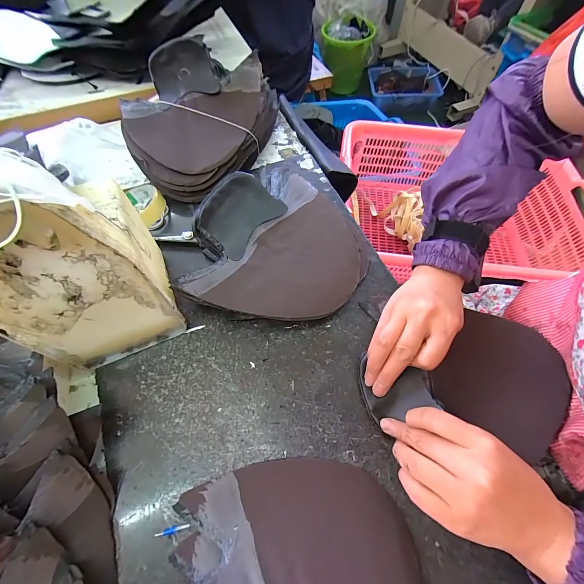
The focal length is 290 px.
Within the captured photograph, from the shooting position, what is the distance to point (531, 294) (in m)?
0.313

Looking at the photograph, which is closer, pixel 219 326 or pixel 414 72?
pixel 219 326

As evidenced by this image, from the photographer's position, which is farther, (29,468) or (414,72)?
(414,72)

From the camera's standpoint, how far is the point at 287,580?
21.3 centimetres

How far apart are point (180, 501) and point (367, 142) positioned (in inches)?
30.92

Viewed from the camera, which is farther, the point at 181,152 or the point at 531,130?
the point at 181,152

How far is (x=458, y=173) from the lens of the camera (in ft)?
1.013

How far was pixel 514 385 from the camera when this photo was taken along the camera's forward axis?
10.92 inches

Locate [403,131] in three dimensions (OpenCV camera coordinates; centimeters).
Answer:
(26.6, -38.4, 70.3)

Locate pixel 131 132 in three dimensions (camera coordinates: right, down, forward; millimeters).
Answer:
(-220, -219, 403)

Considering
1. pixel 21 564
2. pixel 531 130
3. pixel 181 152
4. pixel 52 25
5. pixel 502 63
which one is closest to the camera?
pixel 21 564

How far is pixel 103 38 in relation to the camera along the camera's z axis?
0.506 metres

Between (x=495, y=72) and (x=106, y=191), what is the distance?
192.2 centimetres

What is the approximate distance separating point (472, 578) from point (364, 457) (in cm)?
11.1

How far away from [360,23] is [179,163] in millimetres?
2068

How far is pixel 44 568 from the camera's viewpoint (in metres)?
0.225

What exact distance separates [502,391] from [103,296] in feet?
1.188

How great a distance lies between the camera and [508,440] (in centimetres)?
25.5

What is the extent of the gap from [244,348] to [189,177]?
0.237 metres

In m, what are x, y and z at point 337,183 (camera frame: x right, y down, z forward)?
(0.077, -0.182, 0.494)

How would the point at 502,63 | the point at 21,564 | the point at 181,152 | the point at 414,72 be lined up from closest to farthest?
1. the point at 21,564
2. the point at 181,152
3. the point at 502,63
4. the point at 414,72

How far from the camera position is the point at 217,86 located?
41.1 centimetres

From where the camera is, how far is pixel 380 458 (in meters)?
0.265
